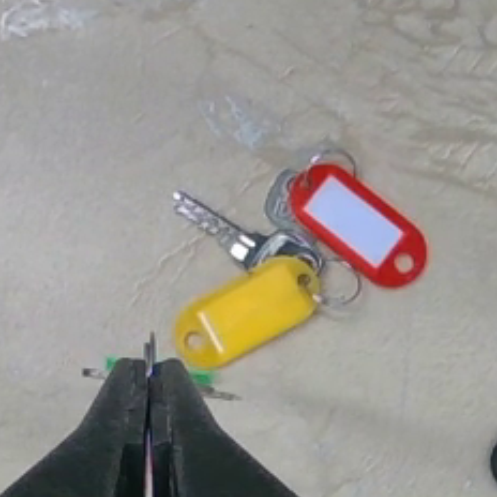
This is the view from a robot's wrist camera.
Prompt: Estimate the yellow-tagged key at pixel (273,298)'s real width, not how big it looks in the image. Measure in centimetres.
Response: roughly 2.1 cm

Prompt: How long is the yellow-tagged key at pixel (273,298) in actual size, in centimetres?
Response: roughly 5.0 cm

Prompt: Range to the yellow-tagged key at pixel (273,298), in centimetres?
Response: roughly 26.3 cm

